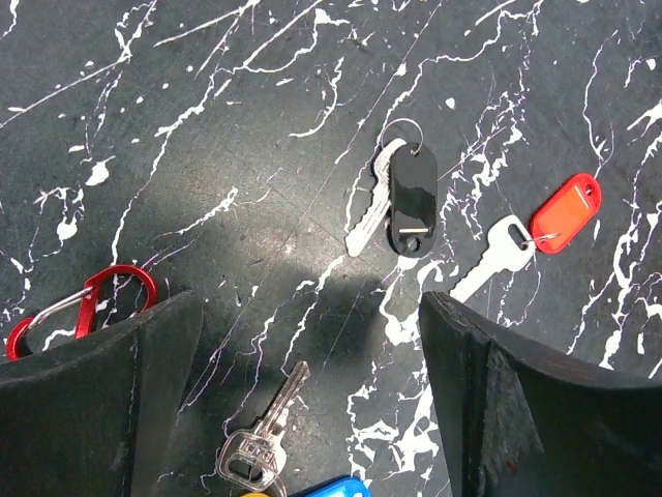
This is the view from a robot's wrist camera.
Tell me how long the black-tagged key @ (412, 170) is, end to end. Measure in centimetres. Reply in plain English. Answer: Roughly 4.8 cm.
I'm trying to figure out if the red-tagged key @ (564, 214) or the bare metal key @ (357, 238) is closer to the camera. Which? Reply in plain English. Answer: That would be the bare metal key.
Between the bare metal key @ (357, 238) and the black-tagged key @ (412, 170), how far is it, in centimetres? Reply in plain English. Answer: 3.7 cm
